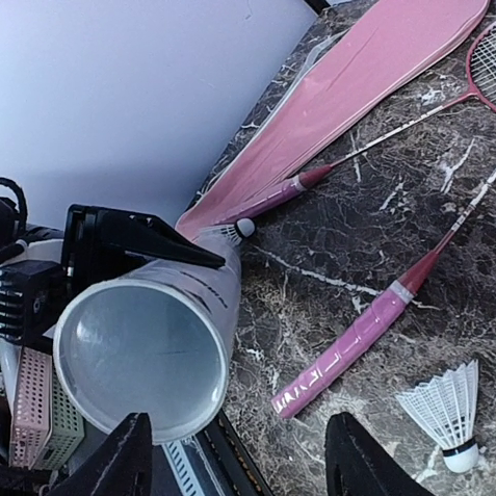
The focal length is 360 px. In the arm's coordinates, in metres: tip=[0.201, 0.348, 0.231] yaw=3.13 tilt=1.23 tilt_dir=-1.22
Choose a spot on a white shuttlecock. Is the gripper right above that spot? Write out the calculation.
White shuttlecock: pixel (440, 405)
Going straight down, the gripper lands at: (431, 436)
Offset right in the picture ≈ 0.014 m
Offset up in the picture ≈ 0.020 m
Picture right, in the arm's axes = (cos(yaw), sin(yaw)) = (cos(3.13), sin(3.13)) = (-1.000, 0.012)
Picture up, in the arm's axes = (-sin(yaw), cos(yaw)) = (-0.012, -1.000)
Move = offset right · picture right + offset up · picture up = 0.014 · (-1.000, 0.012) + 0.020 · (-0.012, -1.000) = (-0.014, -0.020) m
Goal = tip + move = (0.201, 0.348) + (-0.014, -0.020) = (0.187, 0.328) m
Length of the move = √((-0.014)² + (-0.020)²) = 0.024 m
Lined up (within 0.02 m)? 0.024 ≥ 0.02, so no
